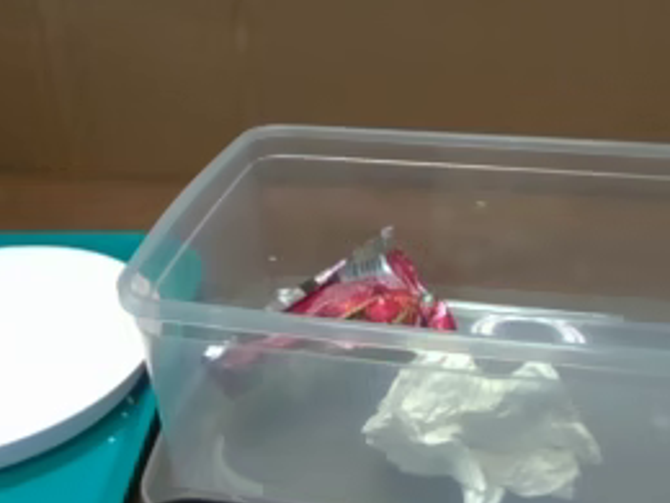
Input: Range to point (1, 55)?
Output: about 24.8 in
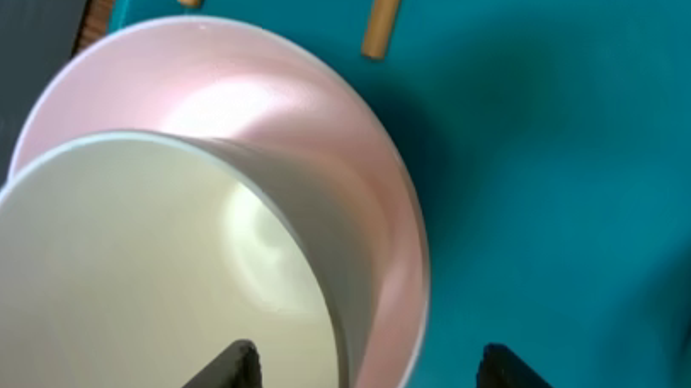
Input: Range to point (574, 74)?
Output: about 5.9 in
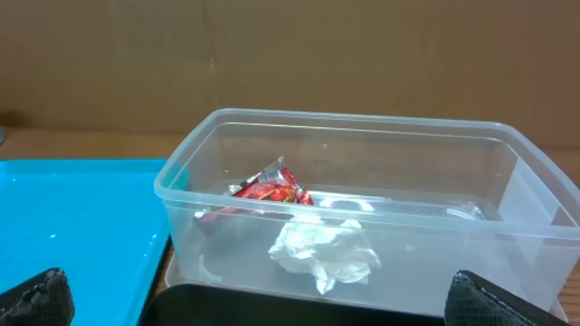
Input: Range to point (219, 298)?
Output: about 11.2 in
